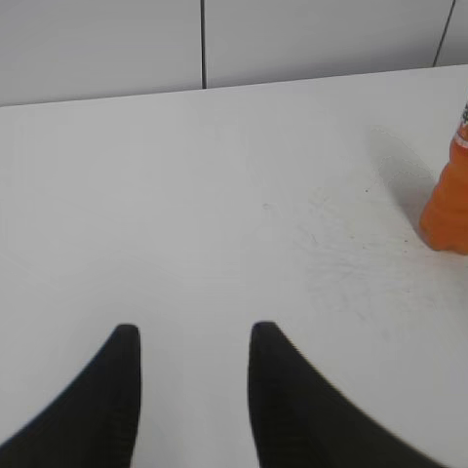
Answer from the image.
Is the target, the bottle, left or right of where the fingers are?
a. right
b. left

a

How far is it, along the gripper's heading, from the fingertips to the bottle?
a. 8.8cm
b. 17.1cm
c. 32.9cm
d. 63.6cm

c

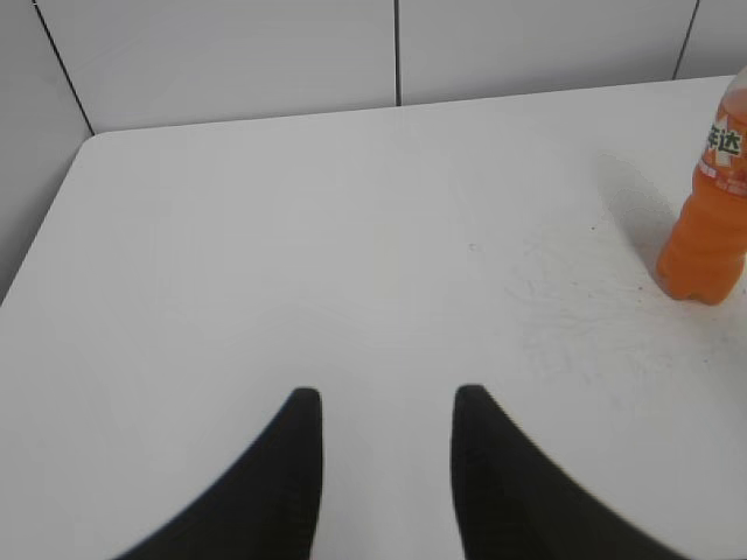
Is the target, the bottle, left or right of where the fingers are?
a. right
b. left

a

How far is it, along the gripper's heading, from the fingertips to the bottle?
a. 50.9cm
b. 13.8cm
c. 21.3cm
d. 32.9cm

d

